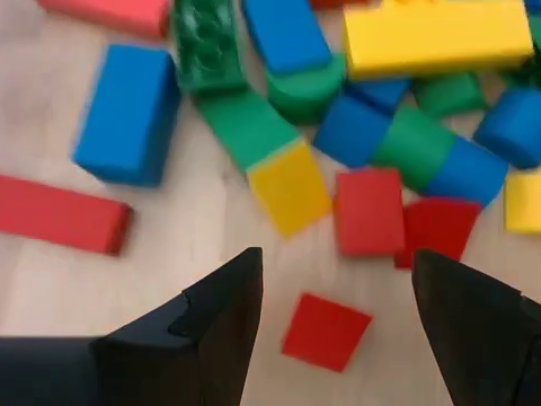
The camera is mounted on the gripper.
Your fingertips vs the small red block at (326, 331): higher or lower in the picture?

Higher.

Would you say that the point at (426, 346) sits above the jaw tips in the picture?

No.

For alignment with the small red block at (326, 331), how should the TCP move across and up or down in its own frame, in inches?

left by 0.1, down by 2.1

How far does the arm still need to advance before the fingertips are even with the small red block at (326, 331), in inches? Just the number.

1.5

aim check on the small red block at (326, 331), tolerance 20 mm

No.

